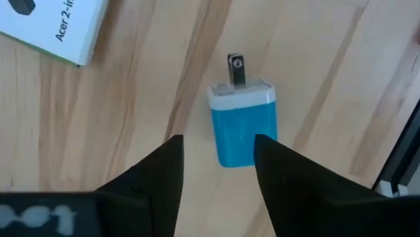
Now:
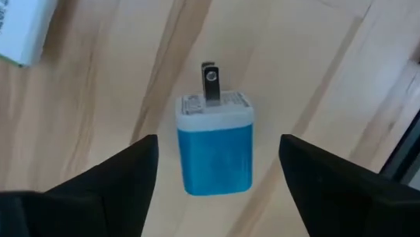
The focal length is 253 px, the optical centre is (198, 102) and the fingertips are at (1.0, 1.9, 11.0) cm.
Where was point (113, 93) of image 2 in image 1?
[151, 87]
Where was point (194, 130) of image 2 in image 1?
[225, 108]
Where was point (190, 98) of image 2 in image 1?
[219, 85]
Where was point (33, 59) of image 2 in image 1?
[87, 61]
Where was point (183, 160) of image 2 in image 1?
[216, 136]
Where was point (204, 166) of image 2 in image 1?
[235, 140]
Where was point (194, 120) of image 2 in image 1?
[224, 100]
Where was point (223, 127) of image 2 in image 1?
[250, 104]
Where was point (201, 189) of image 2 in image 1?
[233, 162]
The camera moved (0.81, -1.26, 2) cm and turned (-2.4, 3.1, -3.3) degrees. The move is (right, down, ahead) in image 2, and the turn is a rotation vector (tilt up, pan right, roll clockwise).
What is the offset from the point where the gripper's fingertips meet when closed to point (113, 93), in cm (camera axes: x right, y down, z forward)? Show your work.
In image 1: (151, 87)
Lens distortion: small
Corrected for the turn = (151, 87) rotated by (2.4, -3.1, 3.3) degrees = (138, 73)
Parallax in x = 138 − 113 = 25 px
Pixels from centre = 138 − 198 = -60 px
Depth = (focal length × move right − pixels from centre × move ahead) / parallax = (253 × 0.81 − (-60) × 2) / 25 = (204.93 − (-120)) / 25 = 324.93 / 25 = 13.0 cm
Right of the camera = (x − centre x) × depth / focal length = (113 − 198) × 13.0 / 253 = -4.4 cm
Down from the camera = (y − centre y) × depth / focal length = (93 − 102) × 13.0 / 253 = -0.5 cm
Offset = (right, down, depth) − fingertips = (-4.4, -0.5, 13.0) − (1.0, 1.9, 11.0) = (-5.4, -2.4, 2.0) cm
Would the fingertips close on that exact spot? no
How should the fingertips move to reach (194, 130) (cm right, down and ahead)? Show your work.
In image 1: (225, 108)
Lens distortion: small
Corrected for the turn = (225, 108) rotated by (2.4, -3.1, 3.3) degrees = (211, 99)
Parallax in y = 99 − 130 = -31 px
Pixels from centre = 99 − 102 = -3 px
Depth = (focal length × move down − pixels from centre × move ahead) / parallax = (253 × (-1.26) − (-3) × 2) / (-31) = (-318.78 − (-6)) / (-31) = -312.78 / (-31) = 10.1 cm
Right of the camera = (x − centre x) × depth / focal length = (194 − 198) × 10.1 / 253 = -0.2 cm
Down from the camera = (y − centre y) × depth / focal length = (130 − 102) × 10.1 / 253 = 1.1 cm
Offset = (right, down, depth) − fingertips = (-0.2, 1.1, 10.1) − (1.0, 1.9, 11.0) = (-1.2, -0.8, -0.9) cm
Would the fingertips close on that exact spot? maybe
